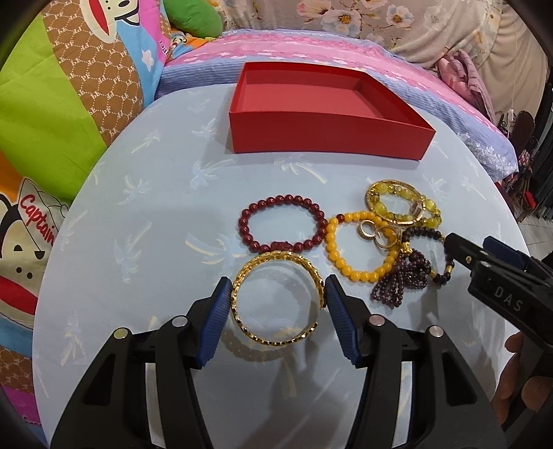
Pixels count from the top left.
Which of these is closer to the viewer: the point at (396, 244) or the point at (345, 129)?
point at (396, 244)
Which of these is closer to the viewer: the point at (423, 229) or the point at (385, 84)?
point at (423, 229)
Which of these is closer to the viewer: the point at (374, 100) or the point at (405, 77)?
point at (374, 100)
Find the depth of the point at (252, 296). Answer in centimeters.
13.3
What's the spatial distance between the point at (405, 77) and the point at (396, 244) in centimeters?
65.1
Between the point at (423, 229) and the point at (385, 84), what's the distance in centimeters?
41.5
